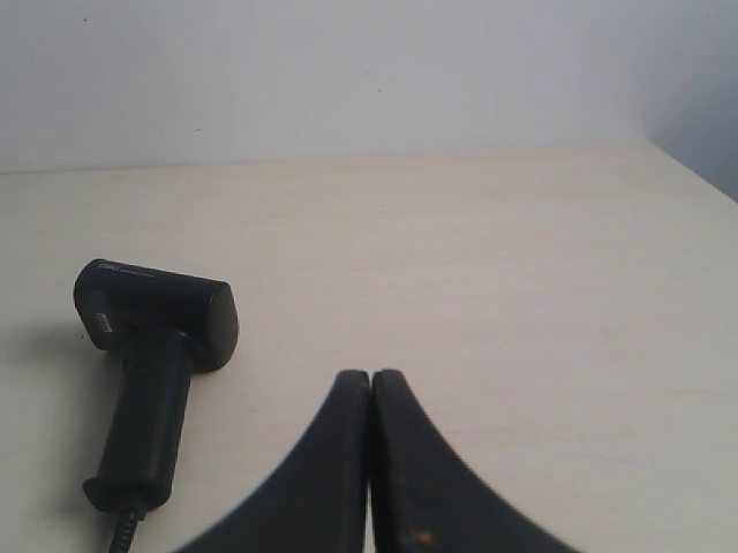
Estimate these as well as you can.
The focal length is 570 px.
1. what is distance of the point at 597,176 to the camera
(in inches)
around 24.0 inches
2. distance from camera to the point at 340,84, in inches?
around 24.0 inches
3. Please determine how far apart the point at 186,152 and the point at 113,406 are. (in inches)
around 14.0 inches
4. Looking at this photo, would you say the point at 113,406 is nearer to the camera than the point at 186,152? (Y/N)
Y
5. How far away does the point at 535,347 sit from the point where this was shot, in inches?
around 15.5 inches
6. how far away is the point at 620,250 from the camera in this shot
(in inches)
around 19.3 inches
